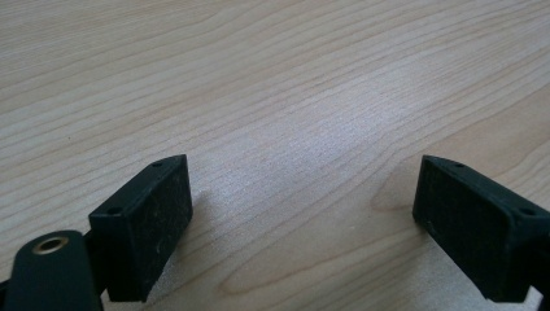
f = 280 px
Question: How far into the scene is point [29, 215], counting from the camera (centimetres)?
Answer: The camera is 10.3 cm from point [29, 215].

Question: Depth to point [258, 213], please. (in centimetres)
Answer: 10.4 cm.

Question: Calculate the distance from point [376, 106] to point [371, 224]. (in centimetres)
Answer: About 5.4 cm, straight-line.

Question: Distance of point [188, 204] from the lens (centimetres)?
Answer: 9.9 cm from the camera.

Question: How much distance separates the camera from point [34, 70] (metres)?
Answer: 0.136 m or so.

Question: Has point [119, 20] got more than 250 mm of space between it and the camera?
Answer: no

